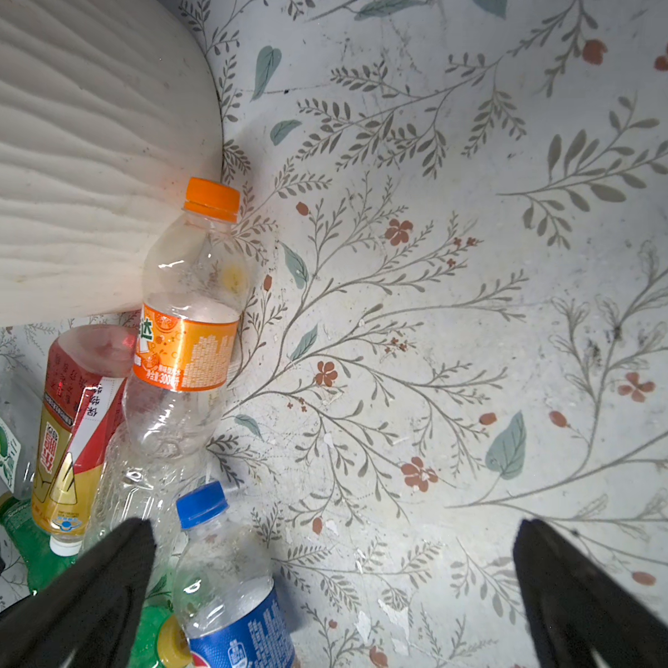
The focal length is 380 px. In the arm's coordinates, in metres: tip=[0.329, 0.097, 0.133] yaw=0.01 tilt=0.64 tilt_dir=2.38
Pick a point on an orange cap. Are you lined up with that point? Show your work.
Orange cap: pixel (211, 198)
Going straight down, the gripper lands at: (437, 418)
Offset right in the picture ≈ -0.116 m
Offset up in the picture ≈ 0.114 m
Picture right, in the arm's axes = (cos(yaw), sin(yaw)) = (cos(0.01), sin(0.01)) = (1.000, 0.010)
Picture up, in the arm's axes = (-sin(yaw), cos(yaw)) = (-0.010, 1.000)
Move = offset right * picture right + offset up * picture up = -0.116 * (1.000, 0.010) + 0.114 * (-0.010, 1.000) = (-0.117, 0.113) m
Goal = tip + move = (0.329, 0.097) + (-0.117, 0.113) = (0.212, 0.210) m
Distance to move = sqrt((-0.117)^2 + 0.113^2) = 0.163 m
Lined up (within 0.02 m)? 0.163 >= 0.02, so no
